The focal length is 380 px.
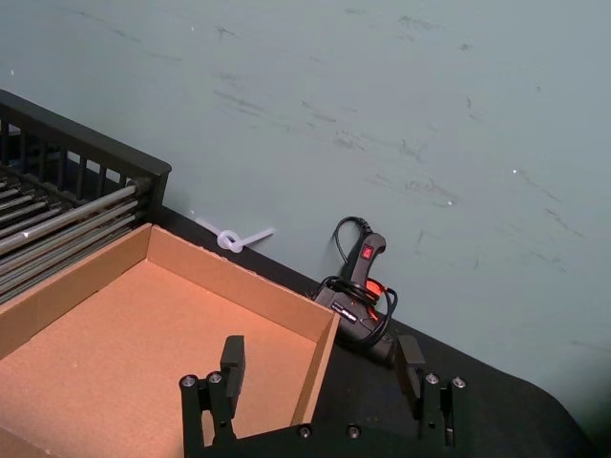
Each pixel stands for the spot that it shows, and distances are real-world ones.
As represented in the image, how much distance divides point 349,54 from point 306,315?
246 millimetres

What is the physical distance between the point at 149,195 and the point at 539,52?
1.182 ft

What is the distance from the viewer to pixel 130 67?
42.6 cm

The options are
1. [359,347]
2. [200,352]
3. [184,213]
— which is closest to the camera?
[200,352]

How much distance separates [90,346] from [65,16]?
0.39 meters

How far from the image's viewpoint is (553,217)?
34.2cm

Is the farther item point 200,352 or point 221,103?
point 221,103

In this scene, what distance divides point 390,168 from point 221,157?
0.631 feet

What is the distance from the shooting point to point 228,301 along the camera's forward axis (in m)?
0.37

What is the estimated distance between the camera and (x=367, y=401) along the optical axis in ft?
1.05

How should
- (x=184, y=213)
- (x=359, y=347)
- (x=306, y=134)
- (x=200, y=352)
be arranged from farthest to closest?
(x=184, y=213), (x=306, y=134), (x=359, y=347), (x=200, y=352)

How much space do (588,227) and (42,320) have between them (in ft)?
1.48

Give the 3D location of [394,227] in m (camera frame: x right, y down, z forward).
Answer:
(0.091, -0.007, 0.395)

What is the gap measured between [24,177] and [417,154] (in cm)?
40.3

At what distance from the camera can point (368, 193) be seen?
390 millimetres

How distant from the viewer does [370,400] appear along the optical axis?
32.1cm

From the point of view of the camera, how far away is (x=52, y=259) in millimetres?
268

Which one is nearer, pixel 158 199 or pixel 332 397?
pixel 332 397

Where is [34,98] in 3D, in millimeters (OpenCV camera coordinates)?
(-356, -178, 486)

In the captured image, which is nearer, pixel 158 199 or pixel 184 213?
pixel 158 199

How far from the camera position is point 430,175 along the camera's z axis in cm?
36.3

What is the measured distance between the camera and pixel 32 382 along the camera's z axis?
0.768ft

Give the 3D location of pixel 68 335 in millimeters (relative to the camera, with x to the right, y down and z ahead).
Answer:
(-174, 73, 271)
